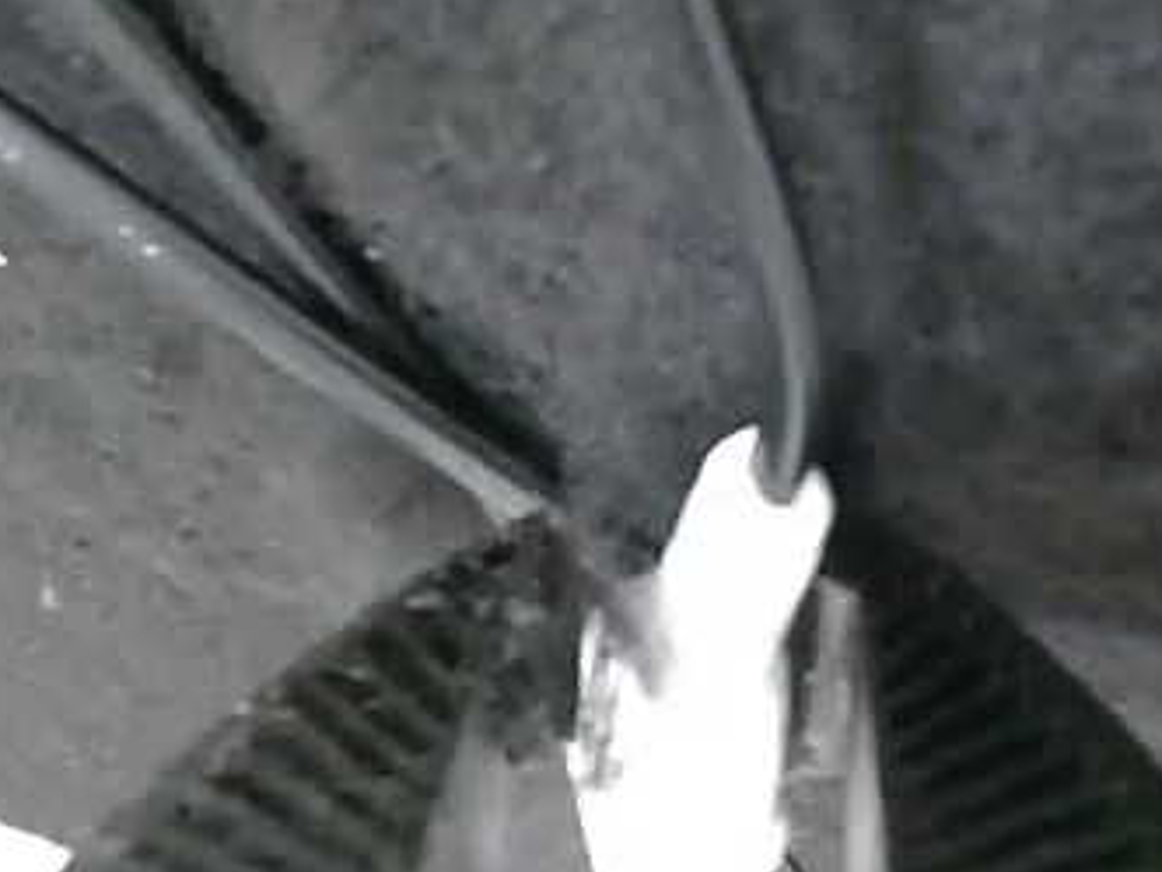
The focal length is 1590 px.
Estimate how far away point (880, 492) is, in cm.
11.9
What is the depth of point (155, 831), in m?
0.094
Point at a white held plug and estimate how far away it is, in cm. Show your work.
Pixel: (701, 730)
Edges: (581, 659), (792, 688)
Size in pixels = √((792 − 581)² + (688 − 659)²) = 213 px
True size ≈ 1.7 cm
Depth = focal length × true size / size in pixels = 1590 × 1.7 / 213 = 12.7 cm
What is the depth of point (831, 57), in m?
0.090
